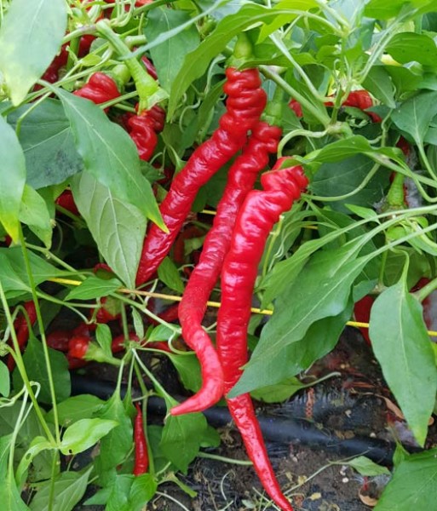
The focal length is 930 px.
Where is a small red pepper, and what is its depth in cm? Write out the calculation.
Pixel: (204, 164)
Edges: (136, 282), (257, 71)
Apparent size = sqrt((257 - 136)**2 + (282 - 71)**2) = 243 px
Real size ~ 17.6 cm
Distance = focal length * real size / apparent size = 930 * 17.6 / 243 = 67.4 cm
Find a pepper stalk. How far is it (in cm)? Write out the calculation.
Pixel: (135, 69)
Edges: (100, 20), (156, 103)
Apparent size = sqrt((156 - 100)**2 + (103 - 20)**2) = 100 px
Real size ~ 7.0 cm
Distance = focal length * real size / apparent size = 930 * 7.0 / 100 = 65.1 cm
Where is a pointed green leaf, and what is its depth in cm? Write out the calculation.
Pixel: (109, 155)
Edges: (60, 88), (160, 225)
Apparent size = sqrt((160 - 60)**2 + (225 - 88)**2) = 170 px
Real size ~ 10.7 cm
Distance = focal length * real size / apparent size = 930 * 10.7 / 170 = 58.5 cm
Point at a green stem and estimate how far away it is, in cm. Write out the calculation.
Pixel: (41, 332)
Edges: (20, 225), (60, 443)
Apparent size = sqrt((60 - 20)**2 + (443 - 225)**2) = 222 px
Real size ~ 15.6 cm
Distance = focal length * real size / apparent size = 930 * 15.6 / 222 = 65.4 cm
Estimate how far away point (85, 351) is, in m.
0.762
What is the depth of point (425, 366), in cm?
55.8
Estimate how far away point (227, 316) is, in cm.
65.7
